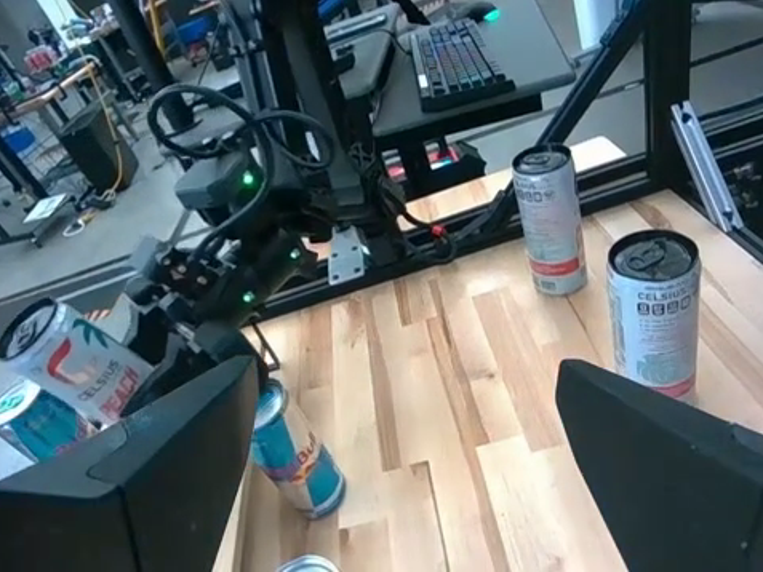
Query: how far left right up down to get on the silver-and-blue can at (290, 454)
Roughly is fine.
Result: 0.07m to the left and 0.20m down
Query: How far off is the silver-and-blue can at (290, 454) from whoever took this picture? Roughly is fine.
Result: 0.40m
Query: The silver can at (56, 349): left or right of the hand?
Result: Left
Query: Going 0.1m along the direction the fingers point: short of the silver can at (56, 349) still?
Result: Yep
